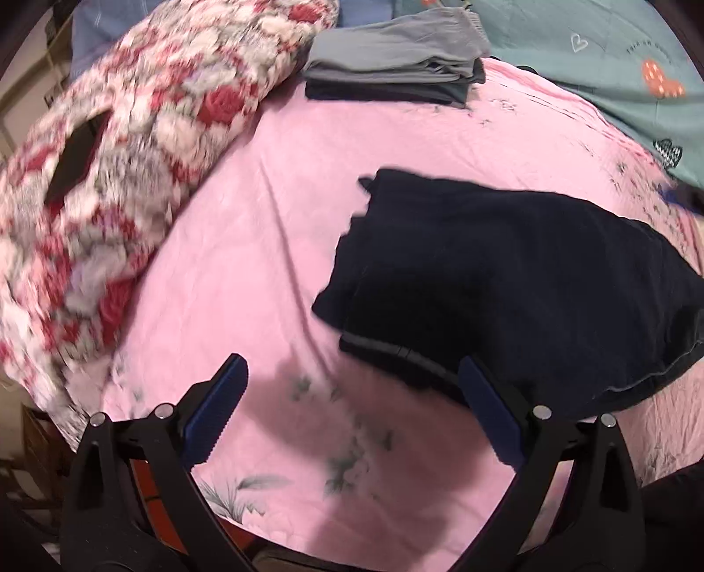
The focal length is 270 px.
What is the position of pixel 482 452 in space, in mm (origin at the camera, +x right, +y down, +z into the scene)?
(88, 115, 139)

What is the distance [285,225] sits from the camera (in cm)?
23.8

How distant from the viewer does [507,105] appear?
338 millimetres

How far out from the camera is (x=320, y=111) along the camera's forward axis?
32.5 centimetres

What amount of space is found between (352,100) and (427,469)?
436mm

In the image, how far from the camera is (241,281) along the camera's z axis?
21.2cm

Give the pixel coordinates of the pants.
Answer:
(519, 281)

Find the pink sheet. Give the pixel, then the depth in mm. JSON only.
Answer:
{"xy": [272, 228], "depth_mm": 237}

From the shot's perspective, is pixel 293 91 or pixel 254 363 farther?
pixel 293 91

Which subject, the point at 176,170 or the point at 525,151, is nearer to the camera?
the point at 176,170

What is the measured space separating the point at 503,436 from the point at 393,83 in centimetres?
39.2

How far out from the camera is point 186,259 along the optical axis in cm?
22.5

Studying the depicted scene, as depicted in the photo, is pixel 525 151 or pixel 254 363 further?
pixel 525 151

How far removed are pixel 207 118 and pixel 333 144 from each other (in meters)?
0.156

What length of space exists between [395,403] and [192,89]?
0.368 m

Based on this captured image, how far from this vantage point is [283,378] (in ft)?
0.564

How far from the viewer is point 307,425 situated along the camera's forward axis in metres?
0.155

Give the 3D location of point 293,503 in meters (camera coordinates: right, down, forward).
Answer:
(-0.037, 0.142, 0.127)

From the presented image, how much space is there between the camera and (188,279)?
0.215 metres
